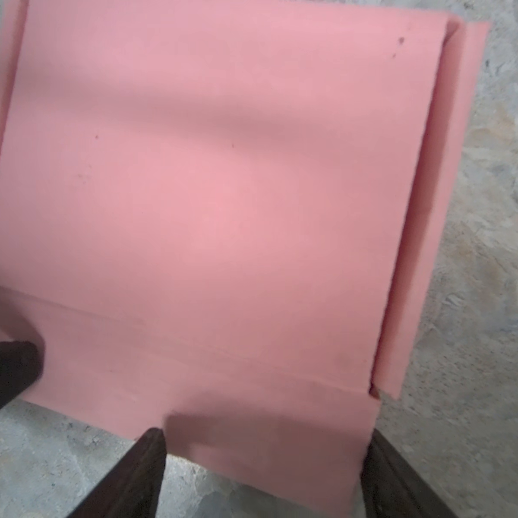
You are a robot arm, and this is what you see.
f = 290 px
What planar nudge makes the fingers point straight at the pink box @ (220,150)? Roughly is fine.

Left 1 centimeter; up 8 centimeters.

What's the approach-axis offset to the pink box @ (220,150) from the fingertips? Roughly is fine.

4 centimeters.

